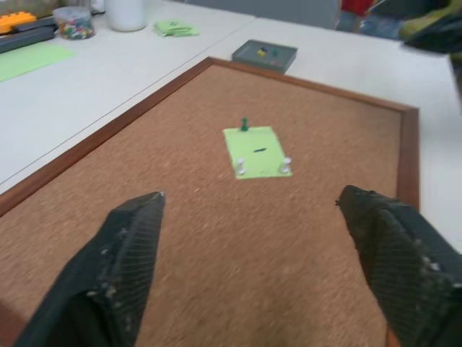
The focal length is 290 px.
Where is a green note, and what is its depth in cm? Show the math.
Pixel: (257, 144)
Opposite edges: (229, 155), (282, 150)
Span in the image = sqrt((282 - 229)**2 + (155 - 150)**2) = 53 px
Real span ~ 5.1 cm
Depth = focal length * real span / span in the image = 290 * 5.1 / 53 = 27.9 cm
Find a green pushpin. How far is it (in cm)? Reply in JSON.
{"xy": [244, 128], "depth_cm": 29.4}
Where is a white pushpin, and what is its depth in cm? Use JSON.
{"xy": [240, 168], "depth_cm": 25.1}
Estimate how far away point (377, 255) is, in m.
0.08
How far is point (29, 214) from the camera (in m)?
0.21
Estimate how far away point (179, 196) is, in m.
0.23
